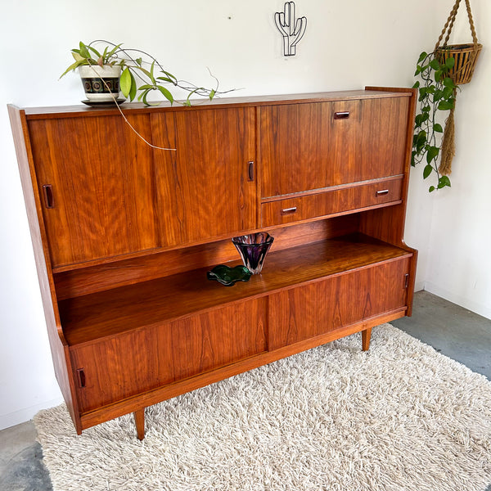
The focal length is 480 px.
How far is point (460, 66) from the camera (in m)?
2.46
